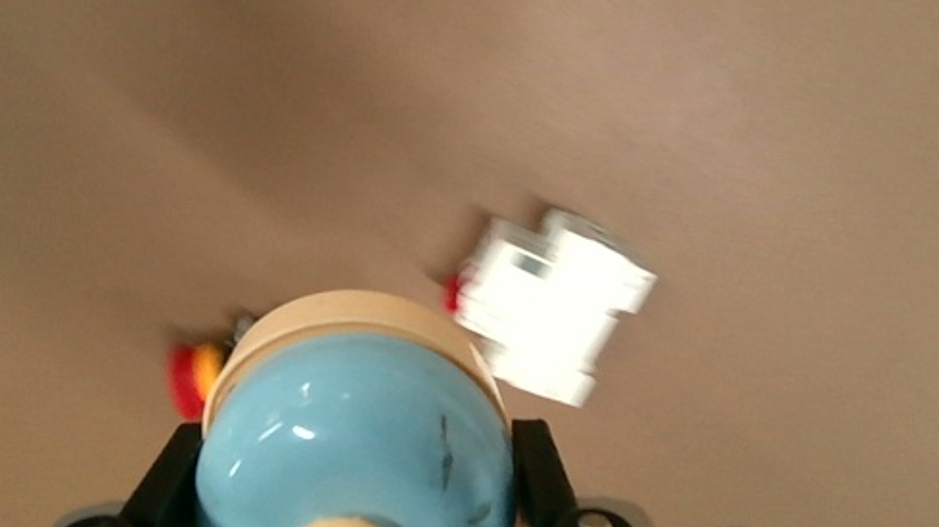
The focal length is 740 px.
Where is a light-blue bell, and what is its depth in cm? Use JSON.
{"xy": [357, 476], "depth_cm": 11.5}
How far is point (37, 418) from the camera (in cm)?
40.1
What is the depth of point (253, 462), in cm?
11.9
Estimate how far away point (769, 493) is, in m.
0.379
